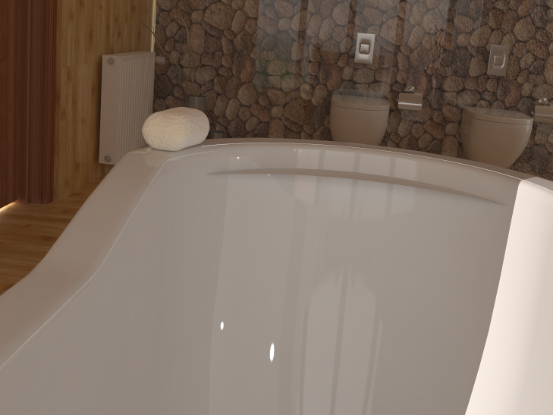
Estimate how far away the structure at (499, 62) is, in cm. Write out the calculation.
Edges: (500, 44), (496, 75)
Actual span ≈ 20.4 cm
Span in pixels = sqrt((500 - 496)^2 + (75 - 44)^2) = 31 px
Focal length ≈ 670 px
Distance from the camera = focal length * actual span / span in pixels = 670 * 20.4 / 31 = 440.9 cm
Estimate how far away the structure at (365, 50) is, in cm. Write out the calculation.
Edges: (366, 33), (363, 63)
Actual span ≈ 20.3 cm
Span in pixels = sqrt((366 - 363)^2 + (63 - 33)^2) = 30 px
Distance from the camera = focal length * actual span / span in pixels = 670 * 20.3 / 30 = 453.4 cm
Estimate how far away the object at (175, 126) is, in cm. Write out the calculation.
Edges: (143, 136), (208, 121)
Actual span ≈ 13.3 cm
Span in pixels = sqrt((208 - 143)^2 + (136 - 121)^2) = 67 px
Distance from the camera = focal length * actual span / span in pixels = 670 * 13.3 / 67 = 133.0 cm
